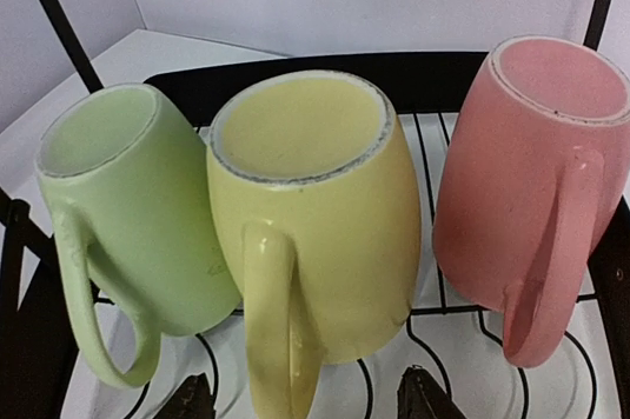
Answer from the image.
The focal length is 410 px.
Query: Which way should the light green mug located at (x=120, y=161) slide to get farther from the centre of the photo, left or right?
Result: left
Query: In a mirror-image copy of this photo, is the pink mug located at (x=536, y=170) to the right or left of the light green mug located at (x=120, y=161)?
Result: left
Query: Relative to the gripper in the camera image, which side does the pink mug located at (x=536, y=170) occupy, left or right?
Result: right
